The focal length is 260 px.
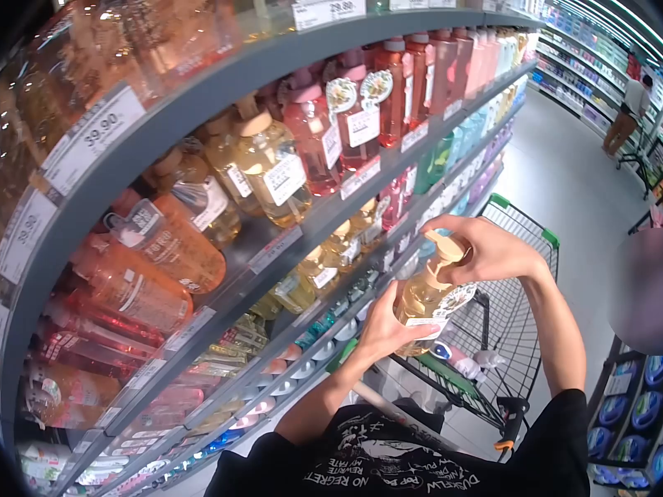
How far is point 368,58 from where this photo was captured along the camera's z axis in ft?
1.144

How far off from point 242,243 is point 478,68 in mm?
739

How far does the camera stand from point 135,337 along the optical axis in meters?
0.361

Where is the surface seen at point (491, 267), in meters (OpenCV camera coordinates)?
(0.173, 0.020, 0.236)

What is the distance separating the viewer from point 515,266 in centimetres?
22.1

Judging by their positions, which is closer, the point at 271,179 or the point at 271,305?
the point at 271,179

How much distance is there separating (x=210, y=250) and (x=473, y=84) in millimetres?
753

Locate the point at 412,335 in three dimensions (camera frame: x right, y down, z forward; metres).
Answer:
(0.116, 0.126, 0.340)

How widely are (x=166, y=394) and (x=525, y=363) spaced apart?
39.24 inches

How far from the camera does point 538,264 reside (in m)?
0.210

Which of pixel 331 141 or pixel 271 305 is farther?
pixel 271 305

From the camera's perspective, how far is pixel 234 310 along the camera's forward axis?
388 mm

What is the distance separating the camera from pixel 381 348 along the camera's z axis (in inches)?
13.57

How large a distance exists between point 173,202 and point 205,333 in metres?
0.223

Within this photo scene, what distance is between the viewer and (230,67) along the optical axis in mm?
171

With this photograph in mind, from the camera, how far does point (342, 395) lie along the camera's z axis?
0.346 meters

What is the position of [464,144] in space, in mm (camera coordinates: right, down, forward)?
(478, -380, 779)

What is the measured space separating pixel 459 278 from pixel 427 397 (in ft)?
4.098

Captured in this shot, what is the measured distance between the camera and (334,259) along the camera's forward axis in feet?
1.982

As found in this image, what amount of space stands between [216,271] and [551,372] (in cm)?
53.7
